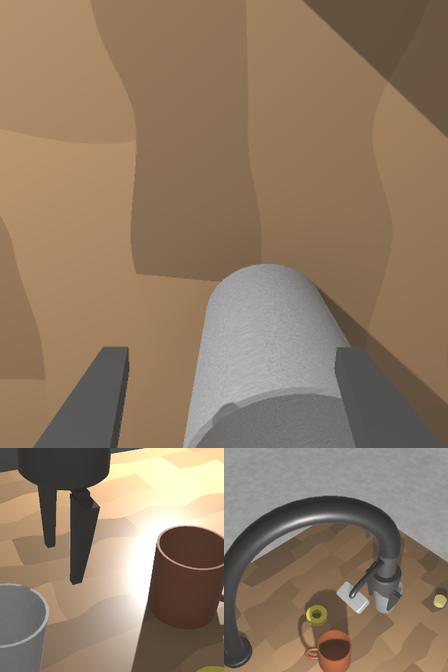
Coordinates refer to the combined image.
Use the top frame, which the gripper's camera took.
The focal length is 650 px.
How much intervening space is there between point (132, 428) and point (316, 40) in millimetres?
231

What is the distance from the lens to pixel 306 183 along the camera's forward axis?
300 millimetres

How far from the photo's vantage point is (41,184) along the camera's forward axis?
0.294 metres

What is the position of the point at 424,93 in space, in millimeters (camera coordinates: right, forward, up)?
(88, 284, 57)

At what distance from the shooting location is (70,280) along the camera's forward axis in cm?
31.7

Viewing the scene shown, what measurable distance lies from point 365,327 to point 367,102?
0.398 ft

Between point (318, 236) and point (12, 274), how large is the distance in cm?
15.1

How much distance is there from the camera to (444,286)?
0.330m

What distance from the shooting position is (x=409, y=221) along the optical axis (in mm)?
312

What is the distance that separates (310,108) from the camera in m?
0.284

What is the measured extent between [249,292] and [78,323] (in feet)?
0.314

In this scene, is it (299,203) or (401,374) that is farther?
(401,374)

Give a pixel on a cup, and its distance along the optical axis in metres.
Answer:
[264,359], 0.238 metres

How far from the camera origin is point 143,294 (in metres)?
0.323

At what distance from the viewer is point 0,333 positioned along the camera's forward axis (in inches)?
12.98

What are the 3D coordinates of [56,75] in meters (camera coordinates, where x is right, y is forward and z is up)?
(-0.071, 0.272, 0.063)
